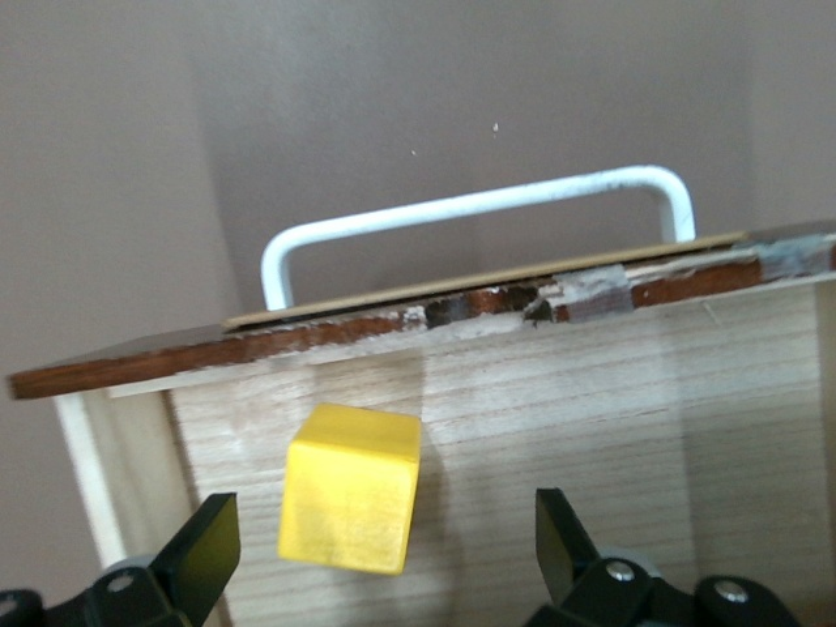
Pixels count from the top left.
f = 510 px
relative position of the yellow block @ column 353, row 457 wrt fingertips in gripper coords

Left: 14 millimetres / up: 6 millimetres / forward: 21 millimetres

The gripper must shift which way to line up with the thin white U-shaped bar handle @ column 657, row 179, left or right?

Right

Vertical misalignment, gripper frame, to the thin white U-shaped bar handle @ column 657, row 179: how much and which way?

Up: 107 millimetres

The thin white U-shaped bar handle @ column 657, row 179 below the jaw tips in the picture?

No

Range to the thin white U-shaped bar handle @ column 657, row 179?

~184 millimetres

